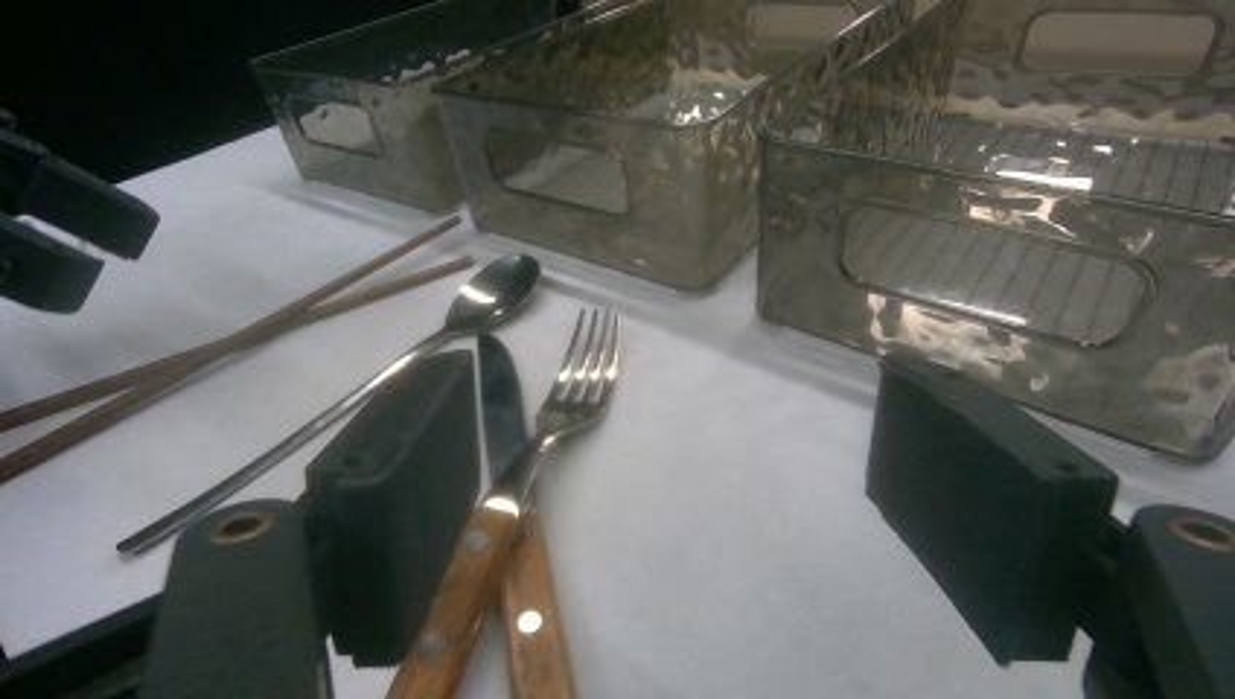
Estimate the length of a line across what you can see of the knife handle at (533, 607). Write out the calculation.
Actual span ≈ 1.3 cm
Endpoints: (505, 610), (557, 605)
Apparent span = √((557 - 505)² + (610 - 605)²) = 52 px
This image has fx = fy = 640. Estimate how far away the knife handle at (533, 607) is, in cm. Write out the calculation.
Distance = focal length × actual span / apparent span = 640 × 1.3 / 52 = 16.0 cm
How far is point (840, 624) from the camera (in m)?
0.162
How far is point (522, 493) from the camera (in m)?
0.183
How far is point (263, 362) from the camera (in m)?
0.275
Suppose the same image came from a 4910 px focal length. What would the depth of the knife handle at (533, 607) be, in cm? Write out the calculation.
Distance = focal length × actual span / apparent span = 4910 × 1.3 / 52 = 122.8 cm
